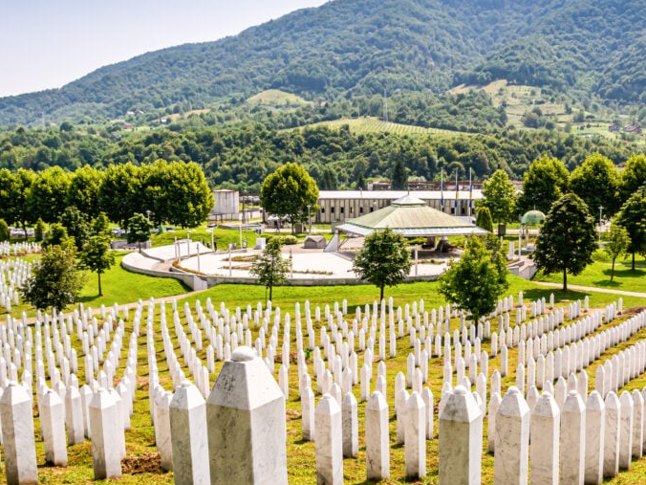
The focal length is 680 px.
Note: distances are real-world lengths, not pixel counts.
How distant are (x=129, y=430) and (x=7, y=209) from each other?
251ft

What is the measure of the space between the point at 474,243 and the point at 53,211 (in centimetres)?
6323

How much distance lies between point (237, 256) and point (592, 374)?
149ft

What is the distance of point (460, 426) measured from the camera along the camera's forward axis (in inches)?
255

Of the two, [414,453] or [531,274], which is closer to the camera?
[414,453]

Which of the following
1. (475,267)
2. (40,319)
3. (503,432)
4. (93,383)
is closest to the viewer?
(503,432)

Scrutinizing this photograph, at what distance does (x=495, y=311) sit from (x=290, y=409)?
1705 cm

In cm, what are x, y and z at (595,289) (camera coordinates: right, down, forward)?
(1776, 304, 4263)

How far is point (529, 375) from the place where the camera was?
17889mm

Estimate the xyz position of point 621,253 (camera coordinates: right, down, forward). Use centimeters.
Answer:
(2234, 77, 4893)

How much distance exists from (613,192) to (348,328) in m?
51.5

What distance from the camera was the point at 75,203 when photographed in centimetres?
8015

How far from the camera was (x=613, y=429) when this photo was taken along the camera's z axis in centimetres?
954

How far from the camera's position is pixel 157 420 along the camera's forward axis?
11347 mm

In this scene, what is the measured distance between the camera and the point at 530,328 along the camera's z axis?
27.2 m

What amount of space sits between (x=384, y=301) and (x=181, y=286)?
16786 mm

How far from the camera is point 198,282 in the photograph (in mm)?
47251

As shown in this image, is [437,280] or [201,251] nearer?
[437,280]

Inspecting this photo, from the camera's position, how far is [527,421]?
7352 millimetres

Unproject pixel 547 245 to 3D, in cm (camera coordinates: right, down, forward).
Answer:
(1422, 18, 4193)

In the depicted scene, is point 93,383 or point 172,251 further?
point 172,251

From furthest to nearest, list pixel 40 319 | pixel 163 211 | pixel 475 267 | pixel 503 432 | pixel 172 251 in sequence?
pixel 163 211 > pixel 172 251 > pixel 40 319 > pixel 475 267 > pixel 503 432

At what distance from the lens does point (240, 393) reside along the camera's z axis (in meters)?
5.11
